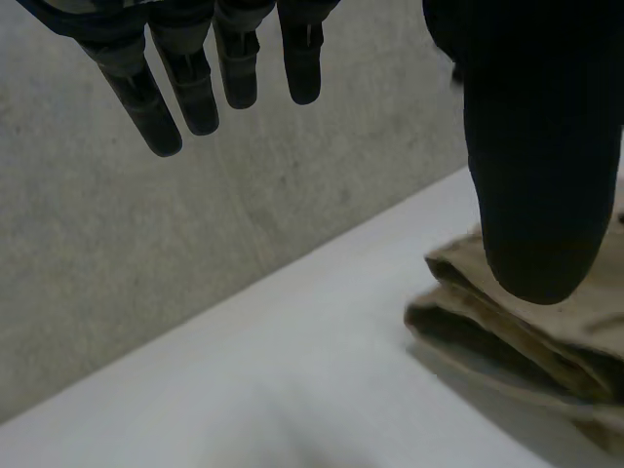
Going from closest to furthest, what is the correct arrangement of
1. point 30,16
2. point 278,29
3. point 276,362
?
point 276,362 < point 30,16 < point 278,29

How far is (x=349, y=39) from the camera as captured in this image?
760 millimetres

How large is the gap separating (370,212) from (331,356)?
1.470 feet

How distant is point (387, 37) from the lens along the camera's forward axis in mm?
797

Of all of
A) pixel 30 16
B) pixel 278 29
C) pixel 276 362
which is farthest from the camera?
pixel 278 29

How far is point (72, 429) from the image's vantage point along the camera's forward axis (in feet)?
1.577

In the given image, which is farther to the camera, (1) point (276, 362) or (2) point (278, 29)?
(2) point (278, 29)

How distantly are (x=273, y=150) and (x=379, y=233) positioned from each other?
0.814 ft

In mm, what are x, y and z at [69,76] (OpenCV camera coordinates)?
(-361, -239, 563)

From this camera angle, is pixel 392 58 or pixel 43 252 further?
pixel 392 58

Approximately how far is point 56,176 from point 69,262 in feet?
0.428

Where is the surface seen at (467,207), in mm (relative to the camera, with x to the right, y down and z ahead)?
(257, -50, 635)

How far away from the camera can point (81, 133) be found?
22.63 inches

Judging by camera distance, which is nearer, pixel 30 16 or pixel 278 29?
pixel 30 16

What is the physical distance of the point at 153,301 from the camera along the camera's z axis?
63.8cm

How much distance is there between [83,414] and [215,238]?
319mm

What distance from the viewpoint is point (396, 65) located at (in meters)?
0.812

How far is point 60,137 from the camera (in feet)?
1.851

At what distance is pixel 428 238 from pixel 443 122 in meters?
0.423

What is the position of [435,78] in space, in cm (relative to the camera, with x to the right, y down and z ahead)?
(27.7, -35.9, 86.0)

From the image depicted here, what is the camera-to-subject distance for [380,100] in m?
0.802

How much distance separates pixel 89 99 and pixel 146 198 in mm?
167

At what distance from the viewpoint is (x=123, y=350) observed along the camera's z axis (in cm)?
62.2
